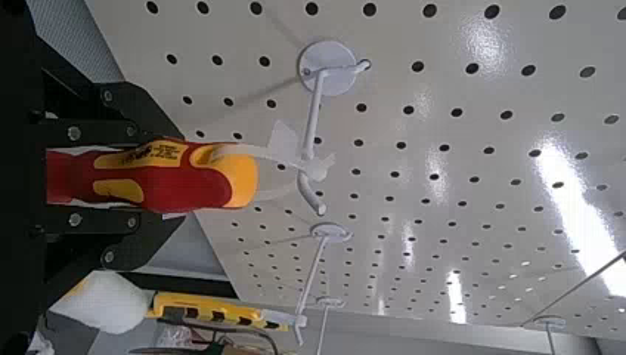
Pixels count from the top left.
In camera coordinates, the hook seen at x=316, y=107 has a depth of sixteen centimetres.
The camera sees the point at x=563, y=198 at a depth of twenty-four centimetres.
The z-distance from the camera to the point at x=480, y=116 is nineteen centimetres.
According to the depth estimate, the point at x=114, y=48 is nineteen centimetres from the camera.
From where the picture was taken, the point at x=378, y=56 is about eighteen centimetres away.
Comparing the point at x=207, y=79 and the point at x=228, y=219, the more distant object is the point at x=228, y=219.
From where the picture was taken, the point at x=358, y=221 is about twenty-nine centimetres away.
